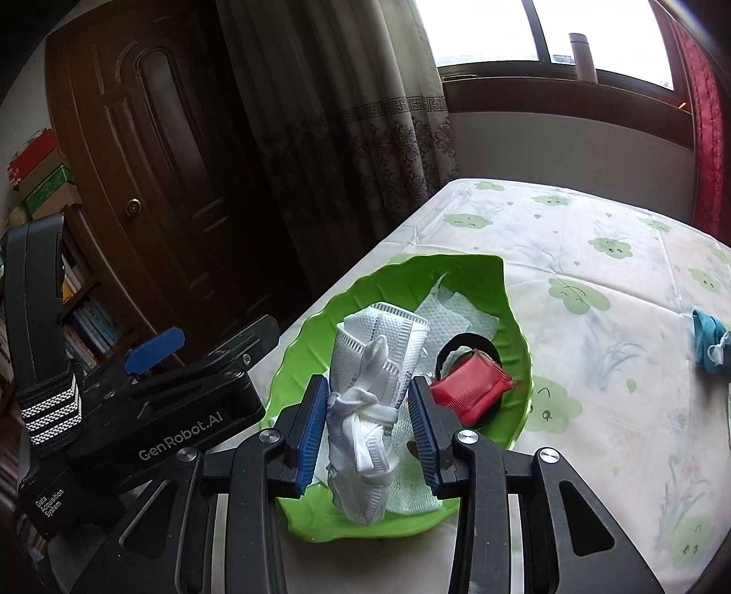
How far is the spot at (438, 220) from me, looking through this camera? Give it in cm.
38.0 cm
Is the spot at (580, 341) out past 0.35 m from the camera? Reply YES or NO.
NO
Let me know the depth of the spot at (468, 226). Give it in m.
0.350 m
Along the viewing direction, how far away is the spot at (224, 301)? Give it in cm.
118.0 cm
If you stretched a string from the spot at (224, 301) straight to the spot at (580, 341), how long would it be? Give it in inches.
51.2 in
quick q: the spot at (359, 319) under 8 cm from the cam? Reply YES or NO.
NO
